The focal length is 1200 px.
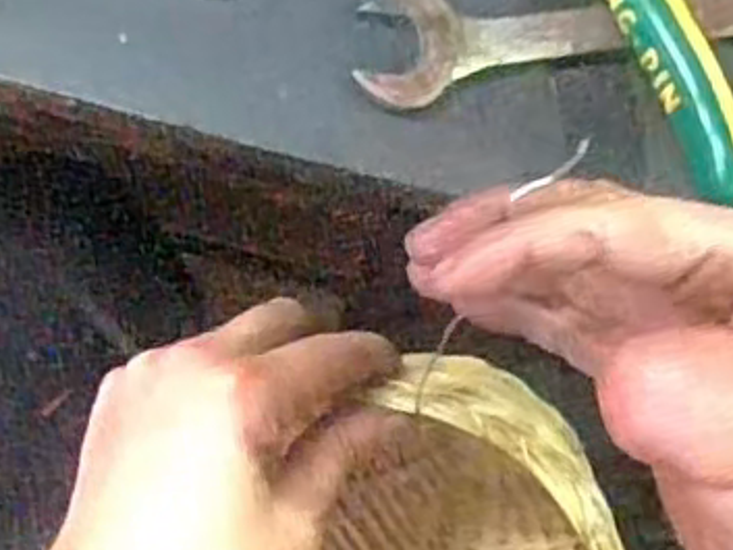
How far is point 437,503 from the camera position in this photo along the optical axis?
1.581 feet

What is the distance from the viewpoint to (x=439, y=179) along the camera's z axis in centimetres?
37.6

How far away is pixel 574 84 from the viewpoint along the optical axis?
38.2 centimetres

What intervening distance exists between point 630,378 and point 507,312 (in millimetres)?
93

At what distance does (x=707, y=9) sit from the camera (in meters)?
0.388

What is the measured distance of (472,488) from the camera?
487 millimetres

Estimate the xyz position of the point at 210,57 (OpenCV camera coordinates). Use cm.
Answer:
(-4.9, -6.7, 37.6)

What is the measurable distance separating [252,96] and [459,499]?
7.74 inches

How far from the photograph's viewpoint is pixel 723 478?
0.244m

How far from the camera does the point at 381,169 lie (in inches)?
14.86

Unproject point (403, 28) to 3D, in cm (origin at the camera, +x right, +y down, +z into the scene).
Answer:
(1.0, -7.5, 37.9)

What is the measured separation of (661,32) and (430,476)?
0.654 feet

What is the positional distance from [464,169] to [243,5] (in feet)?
0.278

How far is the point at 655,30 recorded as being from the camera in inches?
14.41

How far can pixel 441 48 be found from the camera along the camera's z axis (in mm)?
375

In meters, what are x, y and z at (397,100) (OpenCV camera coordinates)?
(0.008, -0.052, 0.373)
